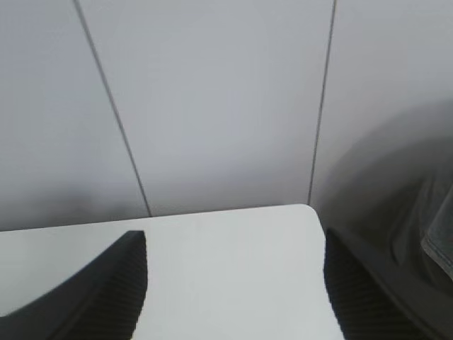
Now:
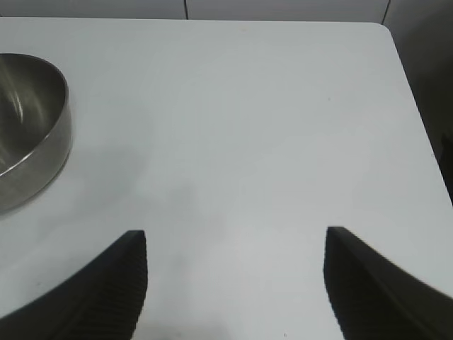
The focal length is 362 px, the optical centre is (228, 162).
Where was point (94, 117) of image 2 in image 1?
out of view
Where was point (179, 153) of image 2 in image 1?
out of view
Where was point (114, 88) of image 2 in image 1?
hidden
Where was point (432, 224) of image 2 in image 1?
out of view
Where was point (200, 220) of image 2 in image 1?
out of view
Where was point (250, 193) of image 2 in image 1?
out of view
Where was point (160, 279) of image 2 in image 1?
out of view
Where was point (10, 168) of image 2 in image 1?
out of view
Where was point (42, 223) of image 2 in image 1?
out of view
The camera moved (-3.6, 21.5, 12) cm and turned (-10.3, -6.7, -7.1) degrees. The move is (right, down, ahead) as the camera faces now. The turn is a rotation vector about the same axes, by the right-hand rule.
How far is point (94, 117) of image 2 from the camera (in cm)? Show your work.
Same point in image 1: out of view, so can't triangulate
Depth ≈ 48.2 cm
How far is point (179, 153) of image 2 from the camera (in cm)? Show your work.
Same point in image 1: out of view, so can't triangulate
Depth ≈ 44.3 cm
